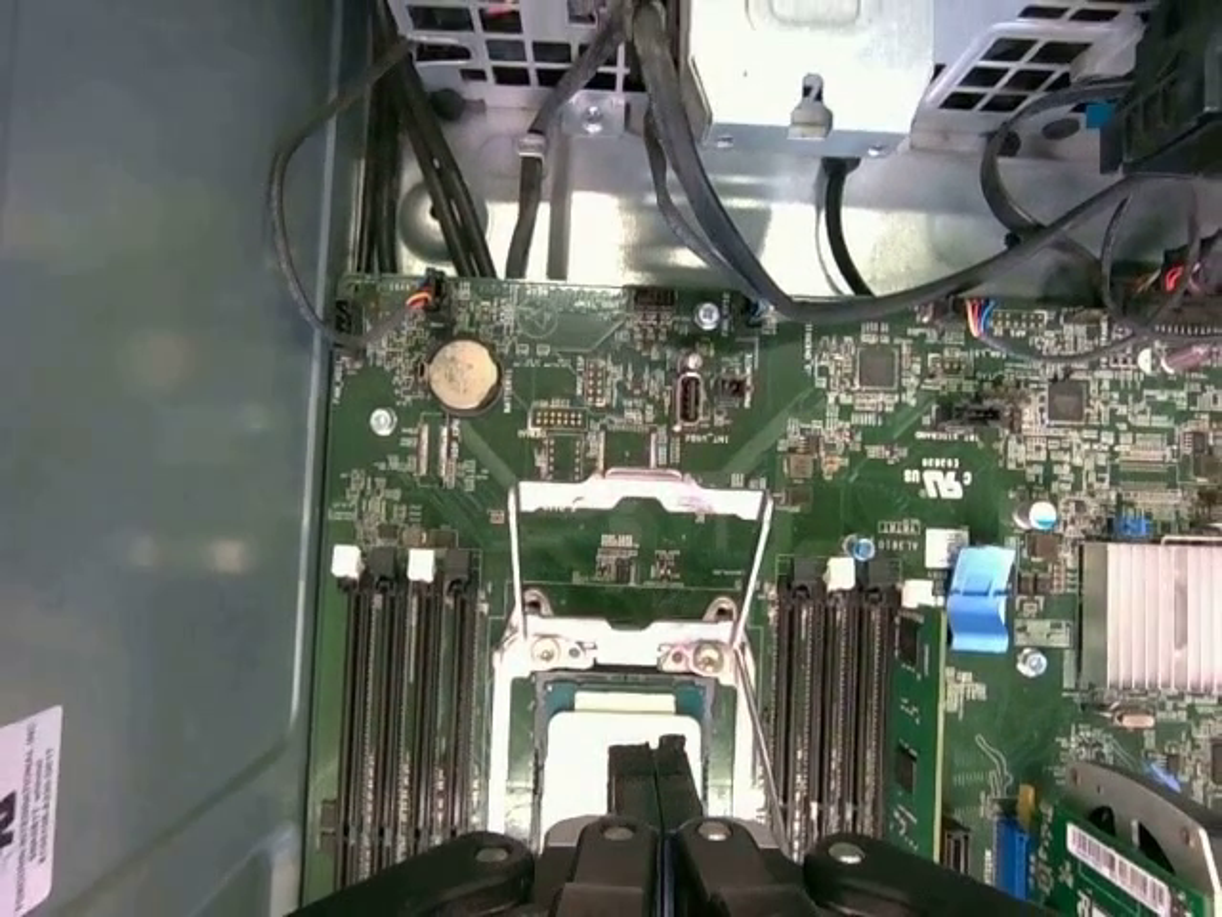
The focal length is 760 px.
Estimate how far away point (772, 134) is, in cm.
14.9
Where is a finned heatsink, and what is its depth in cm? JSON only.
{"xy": [1146, 612], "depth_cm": 21.2}
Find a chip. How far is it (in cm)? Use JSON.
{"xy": [611, 711], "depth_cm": 21.3}
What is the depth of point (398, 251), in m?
0.242
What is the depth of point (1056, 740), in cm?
22.2
